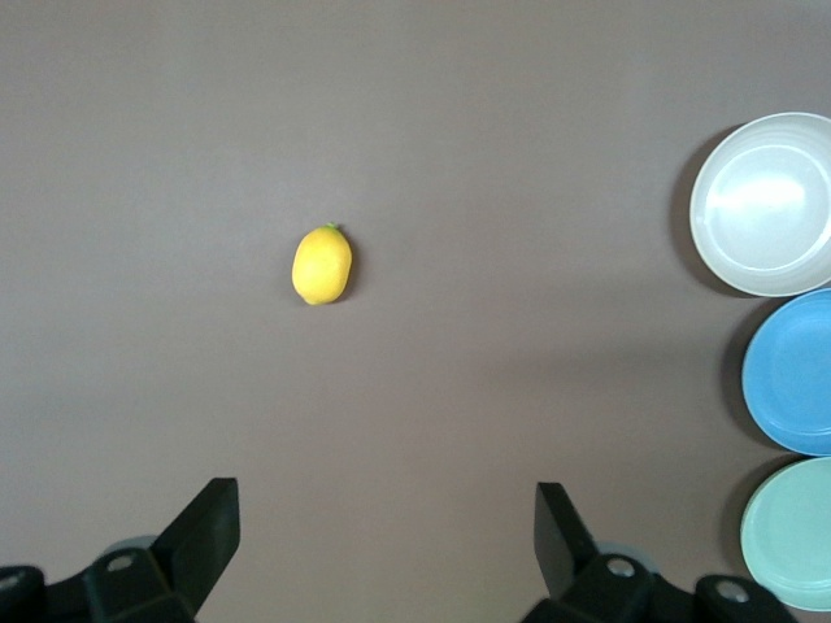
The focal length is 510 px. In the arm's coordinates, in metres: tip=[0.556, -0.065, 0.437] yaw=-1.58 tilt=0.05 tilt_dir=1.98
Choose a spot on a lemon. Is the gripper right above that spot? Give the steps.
Lemon: at (322, 265)
Going straight down, the gripper lands at: (428, 329)
Offset right in the image ≈ -0.111 m
Offset up in the image ≈ 0.079 m
Image right, in the arm's axes = (cos(yaw), sin(yaw)) = (cos(-1.58), sin(-1.58)) = (-0.009, -1.000)
Image up, in the arm's axes = (-sin(yaw), cos(yaw)) = (1.000, -0.009)
Move = offset right × image right + offset up × image up = -0.111 × (-0.009, -1.000) + 0.079 × (1.000, -0.009) = (0.080, 0.110) m
Target = tip + move = (0.556, -0.065) + (0.080, 0.110) = (0.636, 0.045) m
Length of the move = √(0.080² + 0.110²) = 0.136 m
Lined up (within 0.02 m)? 0.136 ≥ 0.02, so no
